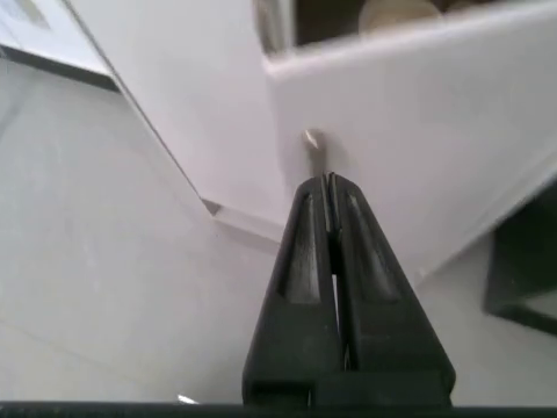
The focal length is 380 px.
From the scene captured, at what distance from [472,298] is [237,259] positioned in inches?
24.79

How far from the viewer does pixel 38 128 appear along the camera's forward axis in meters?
1.266

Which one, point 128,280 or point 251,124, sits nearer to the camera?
point 251,124

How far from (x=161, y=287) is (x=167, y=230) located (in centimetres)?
16.0

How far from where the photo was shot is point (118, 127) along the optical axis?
4.041ft

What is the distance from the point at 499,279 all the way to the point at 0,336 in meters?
1.296

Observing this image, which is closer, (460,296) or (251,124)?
(251,124)

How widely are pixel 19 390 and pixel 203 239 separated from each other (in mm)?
599

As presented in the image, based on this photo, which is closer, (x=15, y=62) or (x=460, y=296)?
(x=460, y=296)

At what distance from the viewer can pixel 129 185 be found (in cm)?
116.2

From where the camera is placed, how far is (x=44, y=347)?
3.412 feet

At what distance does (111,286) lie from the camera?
1.070 metres

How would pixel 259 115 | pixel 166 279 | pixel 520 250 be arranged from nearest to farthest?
pixel 259 115, pixel 520 250, pixel 166 279

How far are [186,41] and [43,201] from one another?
3.214 feet

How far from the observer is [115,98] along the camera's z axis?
126.9 cm

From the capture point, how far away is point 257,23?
0.357 meters

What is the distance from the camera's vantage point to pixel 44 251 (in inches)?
44.21

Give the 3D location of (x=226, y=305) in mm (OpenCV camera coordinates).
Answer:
(-138, 258, 1019)

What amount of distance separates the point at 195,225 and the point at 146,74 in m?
0.625

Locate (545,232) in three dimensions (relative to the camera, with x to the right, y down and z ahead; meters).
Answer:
(0.500, 0.045, 0.676)

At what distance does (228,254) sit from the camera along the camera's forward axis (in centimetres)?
106.0

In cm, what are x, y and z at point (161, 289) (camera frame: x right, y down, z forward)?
(-31.8, 22.0, 105.1)

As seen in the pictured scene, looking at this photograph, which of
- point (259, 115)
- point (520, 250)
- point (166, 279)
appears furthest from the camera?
point (166, 279)
